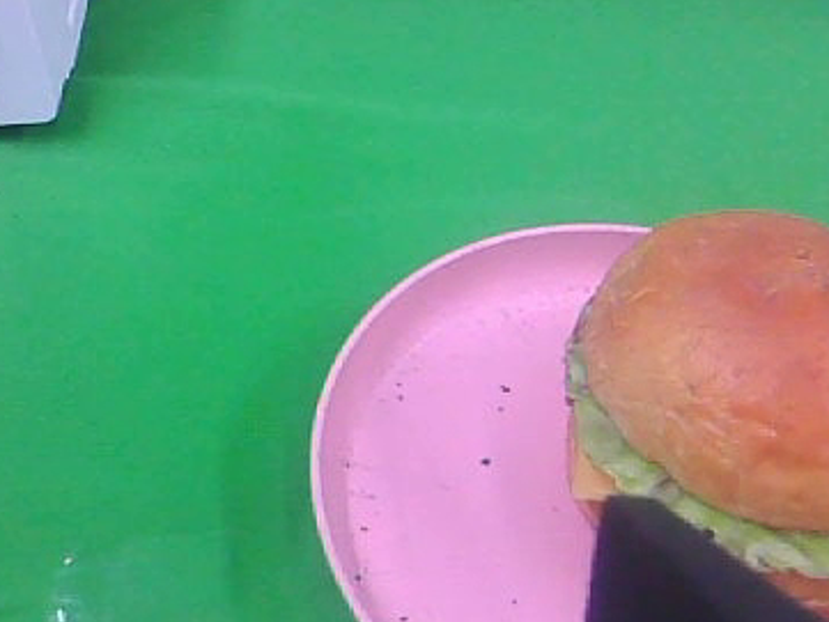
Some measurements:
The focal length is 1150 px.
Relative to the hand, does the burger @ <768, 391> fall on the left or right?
right
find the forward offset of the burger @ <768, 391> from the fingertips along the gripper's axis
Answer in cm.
approx. 17.4 cm
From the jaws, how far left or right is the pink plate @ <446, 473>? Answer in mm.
69 mm right
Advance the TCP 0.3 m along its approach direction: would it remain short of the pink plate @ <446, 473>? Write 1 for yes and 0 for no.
0
